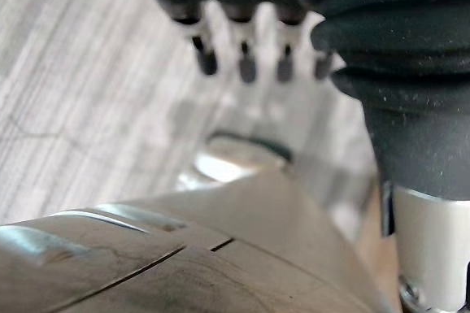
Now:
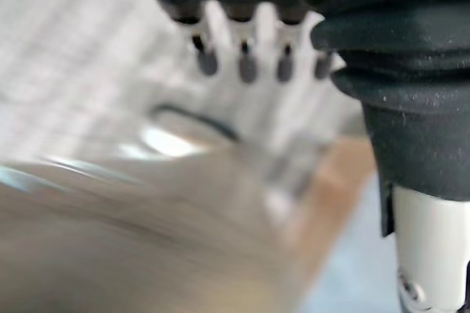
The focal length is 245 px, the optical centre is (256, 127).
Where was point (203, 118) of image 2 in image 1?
[255, 139]
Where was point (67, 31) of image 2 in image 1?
[124, 76]
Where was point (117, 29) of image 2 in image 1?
[166, 67]
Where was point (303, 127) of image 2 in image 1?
[359, 133]
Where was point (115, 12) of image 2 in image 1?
[162, 51]
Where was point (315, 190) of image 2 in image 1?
hidden
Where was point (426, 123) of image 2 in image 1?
on the gripper
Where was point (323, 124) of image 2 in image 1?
hidden
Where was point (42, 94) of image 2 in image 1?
[109, 137]
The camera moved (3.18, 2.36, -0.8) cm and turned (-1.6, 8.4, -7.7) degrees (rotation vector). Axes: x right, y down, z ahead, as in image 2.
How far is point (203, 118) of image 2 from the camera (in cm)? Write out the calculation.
Same point in image 1: (255, 139)
Lens distortion: small
Without the rotation = (255, 139) rotated by (1.6, -8.4, 7.7) degrees = (218, 130)
Disparity in x = 218 - 203 = 15 px
Pixels from centre = 218 - 256 = -38 px
Depth = (focal length · move right - pixels from centre · move ahead) / disparity = (245 · 3.18 - (-38) · (-0.8)) / 15 = (779.1 - 30.4) / 15 = 748.7 / 15 = 49.9 cm
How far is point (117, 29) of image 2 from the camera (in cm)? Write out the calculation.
Same point in image 1: (166, 67)
Lens distortion: small
Without the rotation = (166, 67) rotated by (1.6, -8.4, 7.7) degrees = (132, 41)
Disparity in x = 132 - 117 = 15 px
Pixels from centre = 132 - 256 = -124 px
Depth = (focal length · move right - pixels from centre · move ahead) / disparity = (245 · 3.18 - (-124) · (-0.8)) / 15 = (779.1 - 99.2) / 15 = 679.9 / 15 = 45.3 cm
